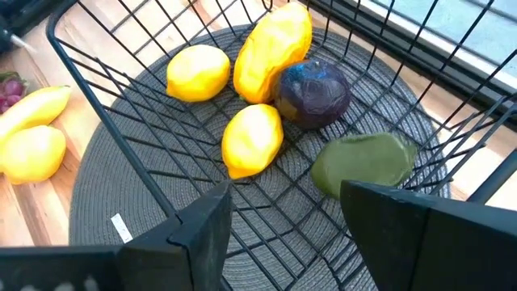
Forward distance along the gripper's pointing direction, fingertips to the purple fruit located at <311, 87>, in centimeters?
Approximately 11.4 centimetres.

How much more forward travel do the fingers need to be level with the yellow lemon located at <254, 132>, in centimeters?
The yellow lemon located at <254, 132> is 11.3 centimetres ahead.

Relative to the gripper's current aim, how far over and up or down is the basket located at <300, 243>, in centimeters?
2.1 centimetres right and 10.2 centimetres down, then it's aligned.

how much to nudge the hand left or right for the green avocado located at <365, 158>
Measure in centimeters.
Roughly 6.3 centimetres right.

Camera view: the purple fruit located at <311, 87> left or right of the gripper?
Looks like right.

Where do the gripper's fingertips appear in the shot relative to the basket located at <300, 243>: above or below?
The gripper's fingertips appear above the basket located at <300, 243> in the shot.

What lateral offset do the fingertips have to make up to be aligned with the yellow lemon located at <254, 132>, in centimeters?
Just about 1.9 centimetres left.

